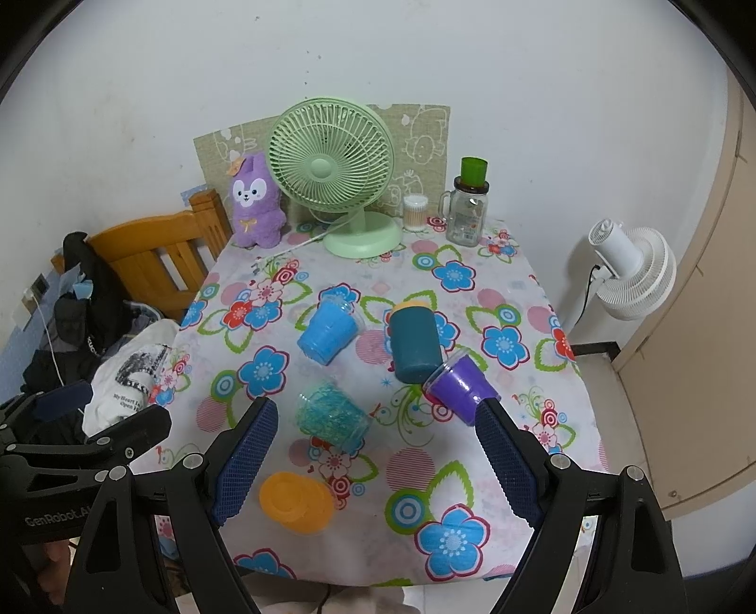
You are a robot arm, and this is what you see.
> Would a robot that believes the blue cup at (x=334, y=325) is further right than the purple cup at (x=458, y=382) in this view be mistaken?
yes
> Suppose the purple cup at (x=458, y=382) stays put and the glittery turquoise cup at (x=329, y=416) is blown away from it. Would the glittery turquoise cup at (x=329, y=416) drift to the right in the photo?
no
